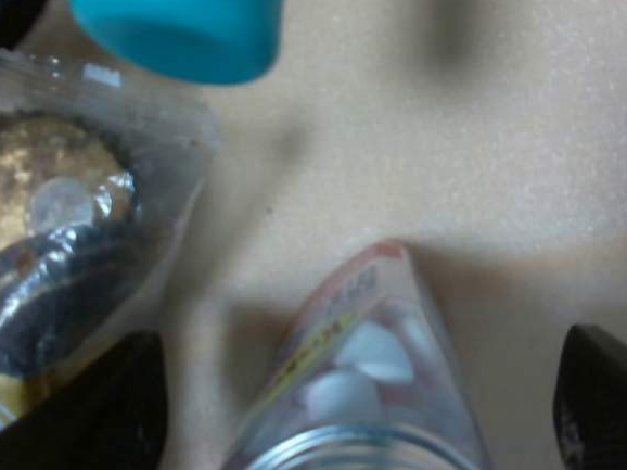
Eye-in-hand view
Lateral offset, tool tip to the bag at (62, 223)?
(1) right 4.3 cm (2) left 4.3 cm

(2) left 4.3 cm

